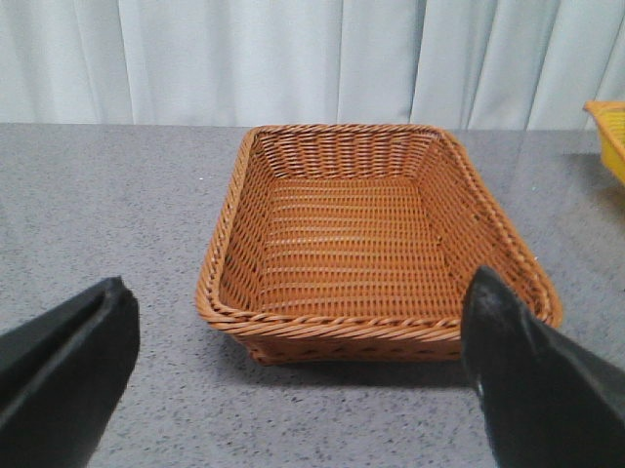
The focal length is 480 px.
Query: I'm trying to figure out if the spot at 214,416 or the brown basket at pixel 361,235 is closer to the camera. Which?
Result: The spot at 214,416
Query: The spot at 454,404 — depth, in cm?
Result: 32.5cm
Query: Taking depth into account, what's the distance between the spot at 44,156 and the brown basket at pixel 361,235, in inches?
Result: 17.8in
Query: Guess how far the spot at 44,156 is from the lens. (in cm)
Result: 64.6cm
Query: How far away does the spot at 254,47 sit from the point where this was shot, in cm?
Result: 69.5cm
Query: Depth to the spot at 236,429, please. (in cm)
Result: 30.6cm
